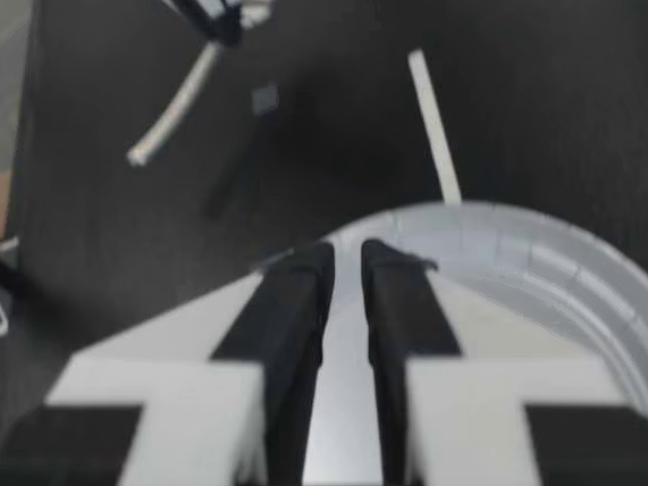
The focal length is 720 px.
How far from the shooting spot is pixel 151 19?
1.934ft

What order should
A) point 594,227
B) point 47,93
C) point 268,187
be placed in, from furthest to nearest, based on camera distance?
point 47,93
point 268,187
point 594,227

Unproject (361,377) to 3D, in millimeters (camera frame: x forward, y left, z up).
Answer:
(371, -19, -69)

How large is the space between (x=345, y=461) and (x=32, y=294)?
10.16 inches

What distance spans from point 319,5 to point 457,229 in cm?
22.7

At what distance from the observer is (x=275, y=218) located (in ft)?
1.454

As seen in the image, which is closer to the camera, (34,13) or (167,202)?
(167,202)

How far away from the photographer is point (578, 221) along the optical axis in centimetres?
37.0

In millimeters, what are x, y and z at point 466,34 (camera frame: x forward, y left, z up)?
(457, -90, 131)

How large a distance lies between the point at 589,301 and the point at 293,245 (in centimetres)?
16.9

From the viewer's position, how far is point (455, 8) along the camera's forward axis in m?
0.471

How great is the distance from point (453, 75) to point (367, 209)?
10.3cm

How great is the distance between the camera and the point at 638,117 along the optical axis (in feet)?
1.265

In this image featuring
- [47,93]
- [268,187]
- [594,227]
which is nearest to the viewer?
[594,227]

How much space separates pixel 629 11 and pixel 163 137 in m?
0.305

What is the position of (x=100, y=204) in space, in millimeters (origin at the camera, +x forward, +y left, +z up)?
(506, 156, 27)

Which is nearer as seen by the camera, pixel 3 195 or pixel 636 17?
pixel 636 17

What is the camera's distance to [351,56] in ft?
1.596

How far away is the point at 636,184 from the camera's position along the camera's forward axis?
0.369 metres

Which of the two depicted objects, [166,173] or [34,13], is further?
[34,13]

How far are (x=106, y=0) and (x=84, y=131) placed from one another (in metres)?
0.144

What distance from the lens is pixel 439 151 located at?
42.3cm

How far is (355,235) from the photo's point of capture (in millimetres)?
401
